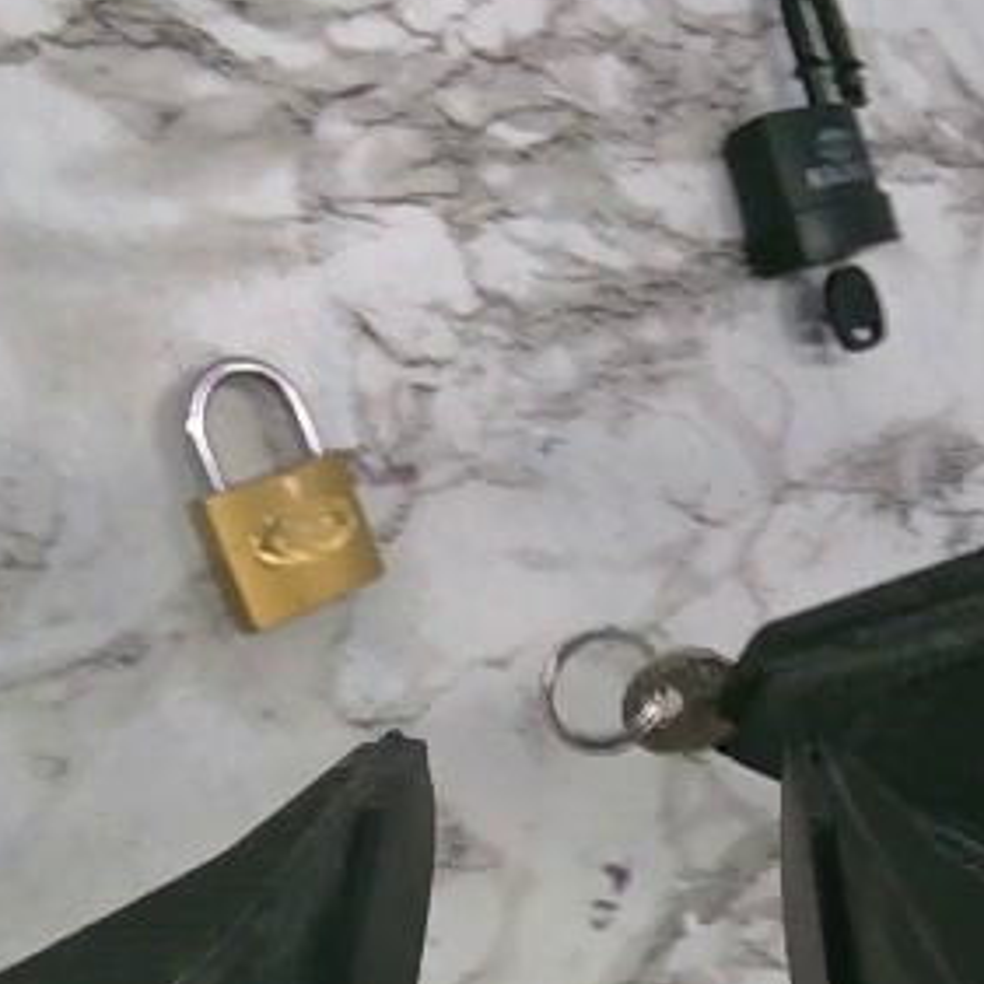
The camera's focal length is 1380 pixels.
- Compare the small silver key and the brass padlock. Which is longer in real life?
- the brass padlock
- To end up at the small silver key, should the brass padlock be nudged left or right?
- right
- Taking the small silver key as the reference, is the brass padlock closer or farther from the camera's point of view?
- farther
